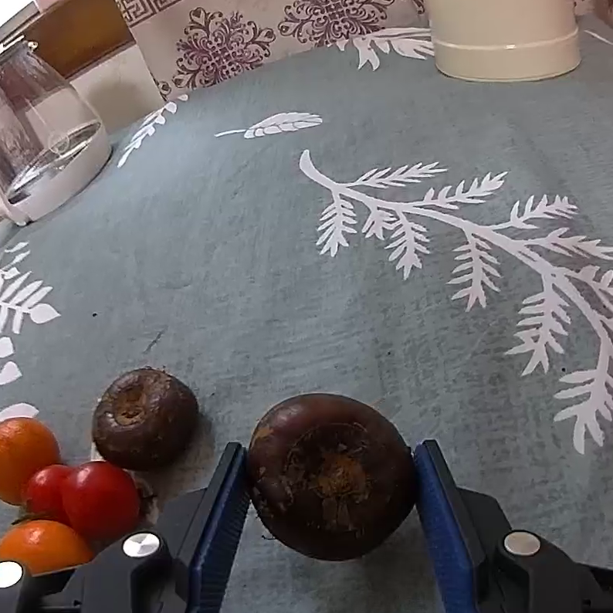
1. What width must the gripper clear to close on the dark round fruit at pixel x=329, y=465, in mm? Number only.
38
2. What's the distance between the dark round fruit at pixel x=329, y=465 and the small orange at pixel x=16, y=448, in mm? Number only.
141
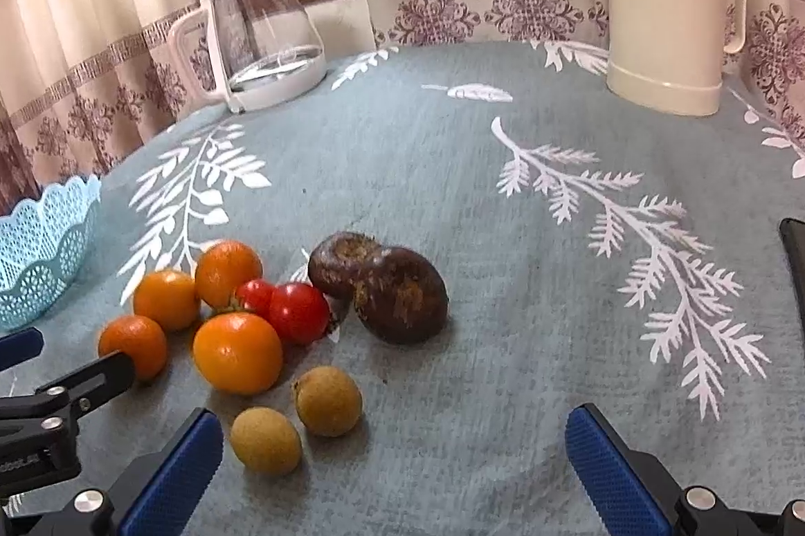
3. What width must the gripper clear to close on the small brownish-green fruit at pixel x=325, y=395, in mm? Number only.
25
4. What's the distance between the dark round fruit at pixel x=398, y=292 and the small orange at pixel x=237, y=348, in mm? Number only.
73
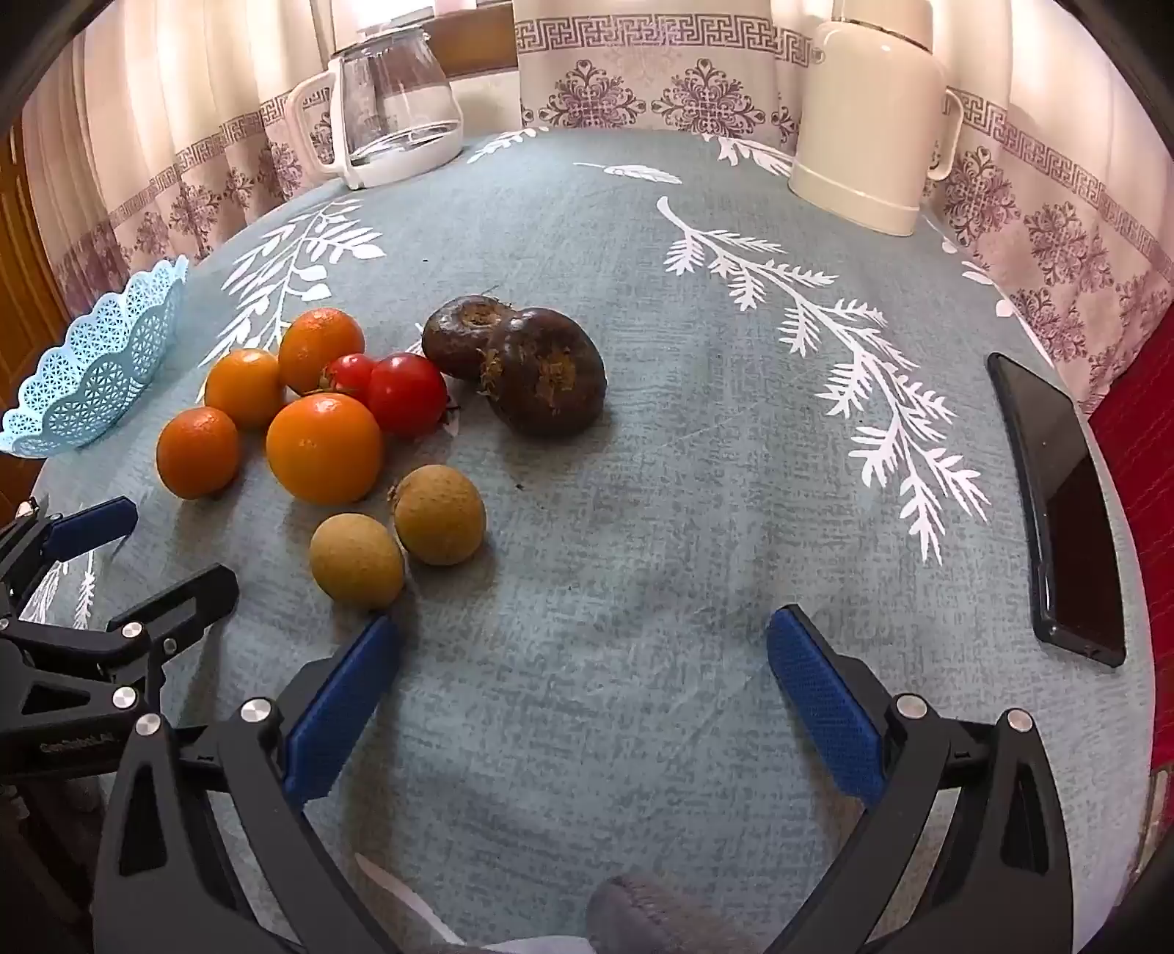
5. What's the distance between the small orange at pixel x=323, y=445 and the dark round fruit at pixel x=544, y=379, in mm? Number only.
71
